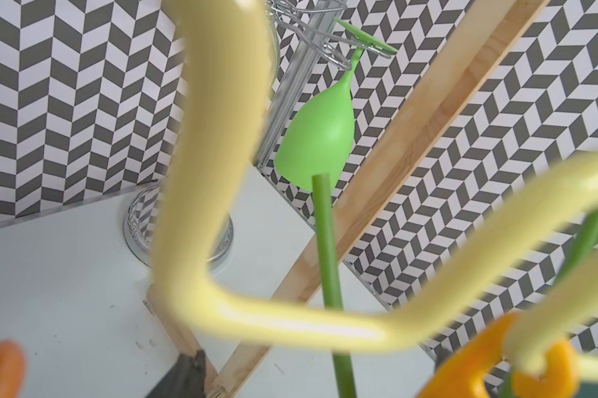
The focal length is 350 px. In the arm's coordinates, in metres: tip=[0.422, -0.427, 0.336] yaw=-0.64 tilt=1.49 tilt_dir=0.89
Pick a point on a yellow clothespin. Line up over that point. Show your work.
Yellow clothespin: at (453, 396)
Spot straight below the gripper: below the picture
Error right in the picture ≈ 0.022 m
Error up in the picture ≈ -0.016 m, after correcting for the viewing angle (in raw pixels, the point is above the landing spot)
Picture right, in the arm's axes = (cos(yaw), sin(yaw)) = (cos(-0.64), sin(-0.64)) = (0.802, -0.597)
Picture up, in the arm's axes = (-sin(yaw), cos(yaw)) = (0.597, 0.802)
Move = error right × picture right + error up × picture up = 0.022 × (0.802, -0.597) + (-0.016) × (0.597, 0.802) = (0.008, -0.026) m
Goal = tip + move = (0.422, -0.427) + (0.008, -0.026) = (0.430, -0.453) m
Distance to move = √(0.008² + (-0.026)²) = 0.027 m
Lined up to begin with (within 0.02 m)? 0.027 ≥ 0.02, so no
